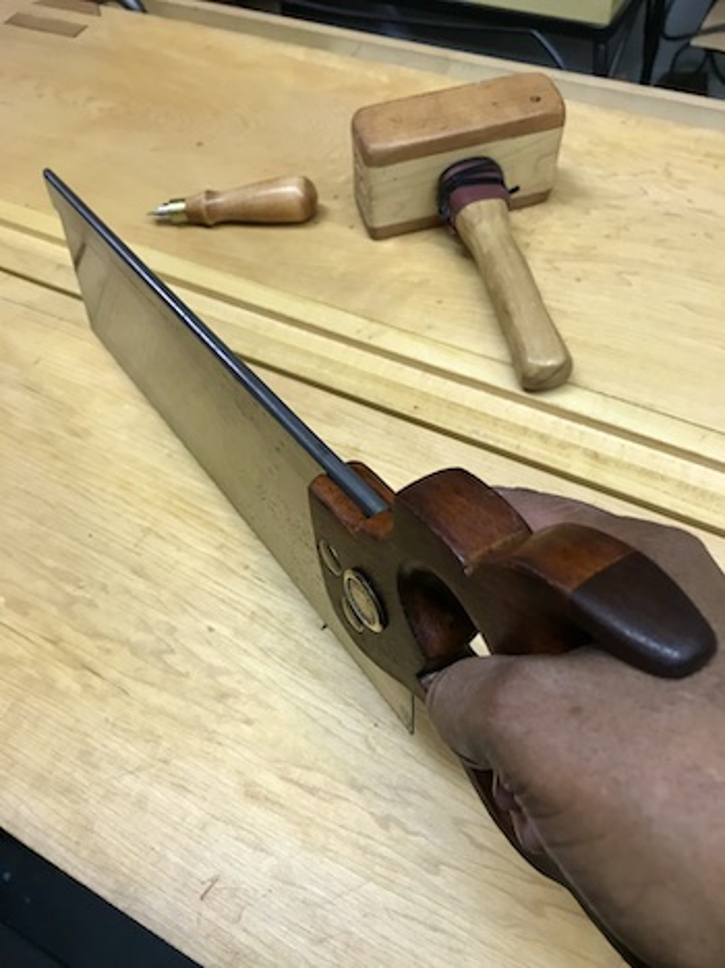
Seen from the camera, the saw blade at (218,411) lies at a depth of 47 cm.
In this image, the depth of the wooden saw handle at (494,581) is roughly 35 cm.
